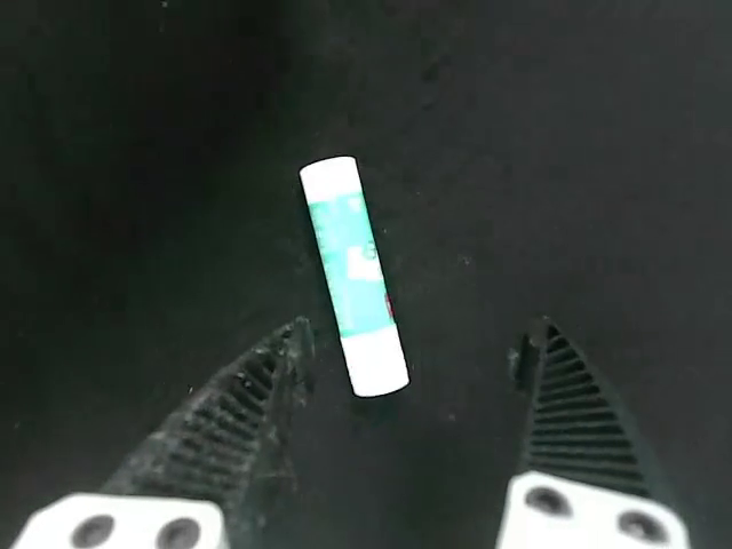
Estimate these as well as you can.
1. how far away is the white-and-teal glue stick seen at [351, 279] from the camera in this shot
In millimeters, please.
185 millimeters
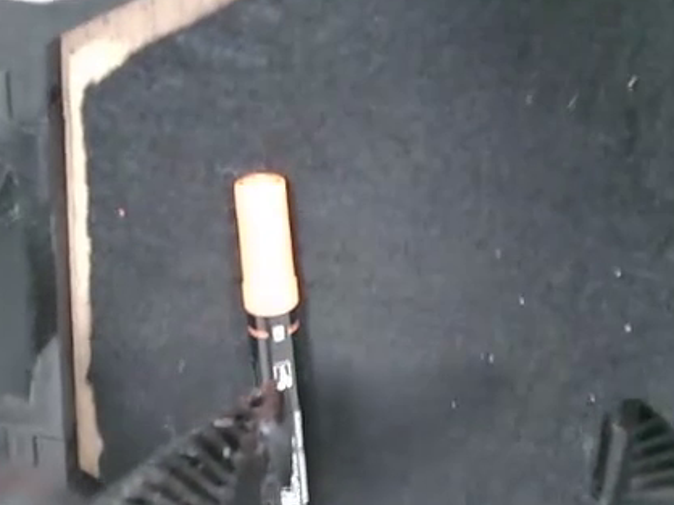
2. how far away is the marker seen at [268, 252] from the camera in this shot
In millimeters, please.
140 millimeters
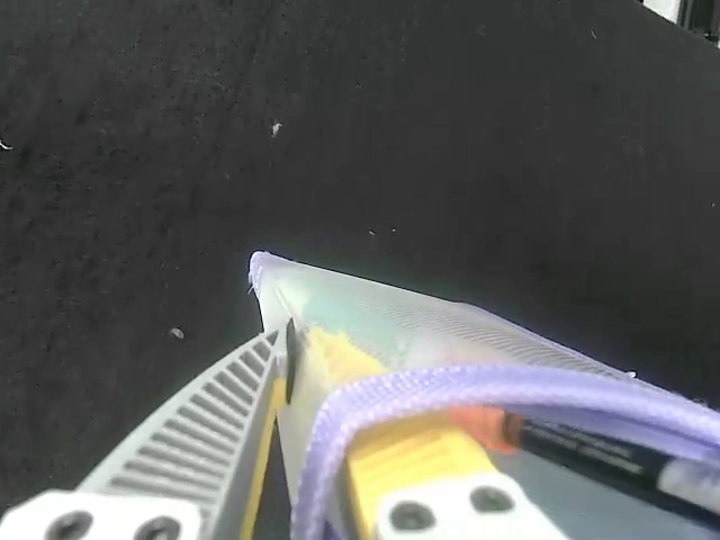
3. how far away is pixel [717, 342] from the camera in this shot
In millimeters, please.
292 millimeters
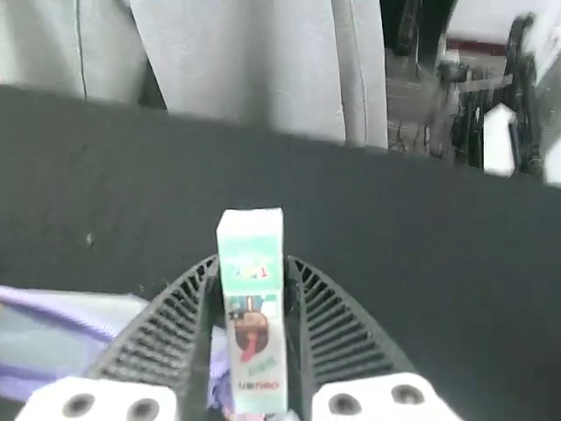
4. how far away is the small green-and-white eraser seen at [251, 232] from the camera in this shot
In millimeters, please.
117 millimeters
